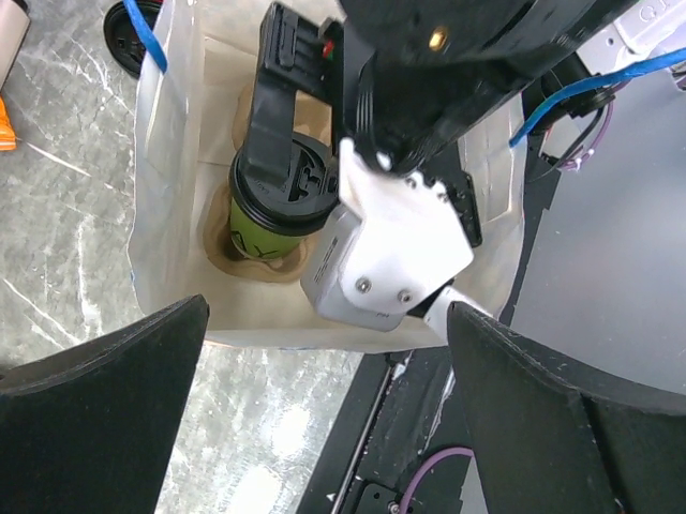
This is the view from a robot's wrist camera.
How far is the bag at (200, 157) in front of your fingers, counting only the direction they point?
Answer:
About 0.281 m.
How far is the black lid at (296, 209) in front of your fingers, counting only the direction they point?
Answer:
About 0.147 m.
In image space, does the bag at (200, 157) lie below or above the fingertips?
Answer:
The bag at (200, 157) appears above the fingertips in the camera image.
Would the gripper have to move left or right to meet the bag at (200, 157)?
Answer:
My answer: left.
